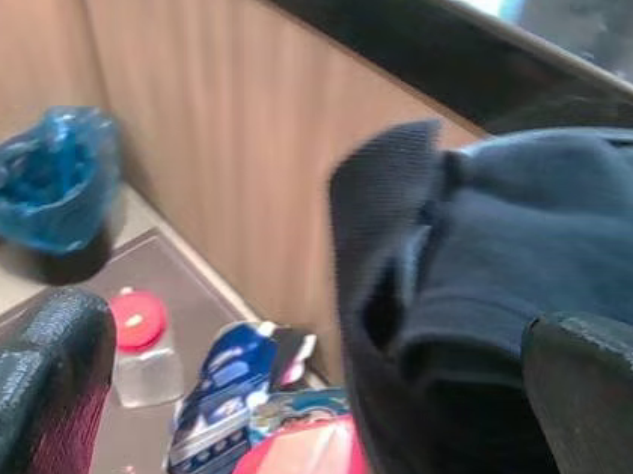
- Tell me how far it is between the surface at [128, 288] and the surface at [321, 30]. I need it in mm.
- around 667 millimeters
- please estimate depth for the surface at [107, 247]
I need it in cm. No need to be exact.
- around 110 centimeters
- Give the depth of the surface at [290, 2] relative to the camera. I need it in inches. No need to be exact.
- around 24 inches
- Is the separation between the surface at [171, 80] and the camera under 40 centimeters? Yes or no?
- no
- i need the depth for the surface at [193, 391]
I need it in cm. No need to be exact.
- around 89 centimeters
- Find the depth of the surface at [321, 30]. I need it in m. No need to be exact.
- around 0.60 meters
